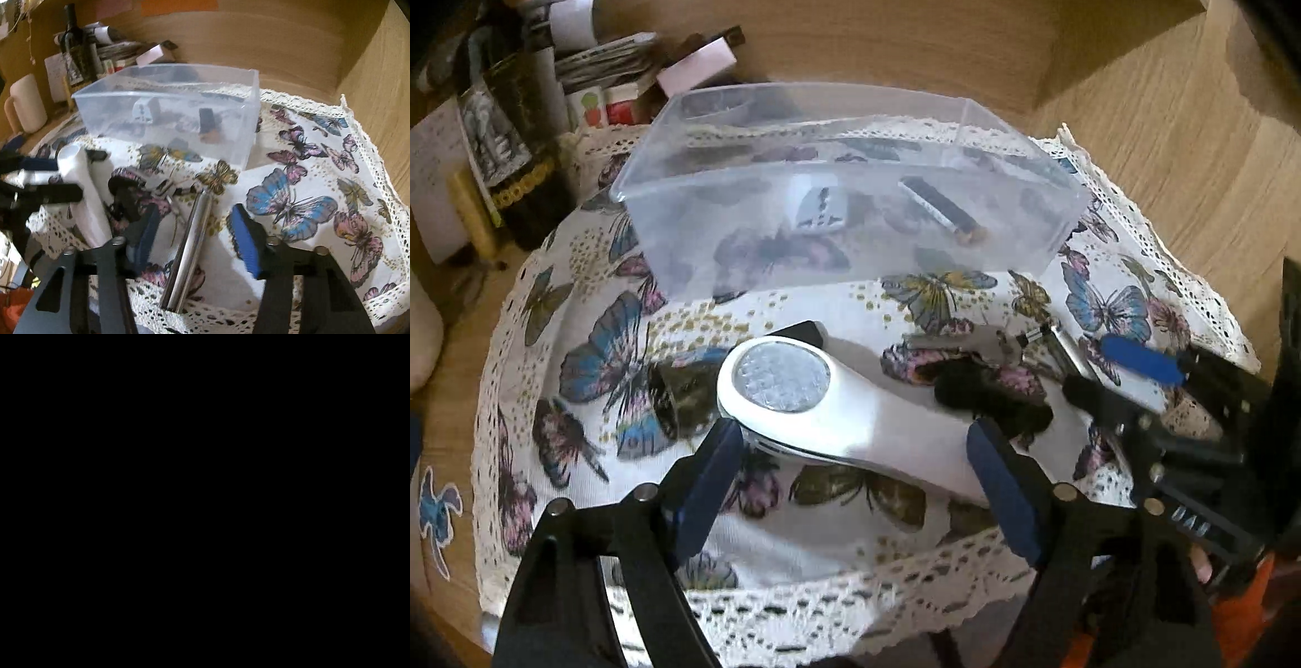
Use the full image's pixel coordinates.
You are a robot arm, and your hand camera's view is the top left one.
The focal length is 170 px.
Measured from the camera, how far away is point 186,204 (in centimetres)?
15.3

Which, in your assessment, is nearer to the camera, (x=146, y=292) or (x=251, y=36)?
(x=146, y=292)

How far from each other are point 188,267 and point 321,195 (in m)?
0.141

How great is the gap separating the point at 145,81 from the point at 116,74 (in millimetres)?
78

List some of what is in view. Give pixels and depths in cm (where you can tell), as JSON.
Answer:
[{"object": "wine bottle", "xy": [75, 51], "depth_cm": 23.2}, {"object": "cream mug", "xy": [26, 106]}, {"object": "shiny metal tube", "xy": [190, 249], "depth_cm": 11.3}, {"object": "bin", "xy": [171, 112], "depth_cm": 16.7}]

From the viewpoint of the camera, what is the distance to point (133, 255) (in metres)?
0.065

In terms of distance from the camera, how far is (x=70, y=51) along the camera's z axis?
0.740 feet

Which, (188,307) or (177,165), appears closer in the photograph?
(188,307)

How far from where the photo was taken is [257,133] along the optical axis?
0.784 ft

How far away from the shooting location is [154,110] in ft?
0.564

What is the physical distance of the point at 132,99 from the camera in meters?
0.167

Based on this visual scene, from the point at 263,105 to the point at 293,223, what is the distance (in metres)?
0.251

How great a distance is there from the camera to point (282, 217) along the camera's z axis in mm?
142

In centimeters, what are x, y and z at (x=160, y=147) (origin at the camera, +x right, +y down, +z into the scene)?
(-5.5, -2.4, 20.7)

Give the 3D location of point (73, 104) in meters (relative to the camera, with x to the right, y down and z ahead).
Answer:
(-0.367, -0.176, 0.354)

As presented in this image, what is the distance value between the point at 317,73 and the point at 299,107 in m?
0.131

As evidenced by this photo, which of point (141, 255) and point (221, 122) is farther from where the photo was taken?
point (221, 122)

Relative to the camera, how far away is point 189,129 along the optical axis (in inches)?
7.01
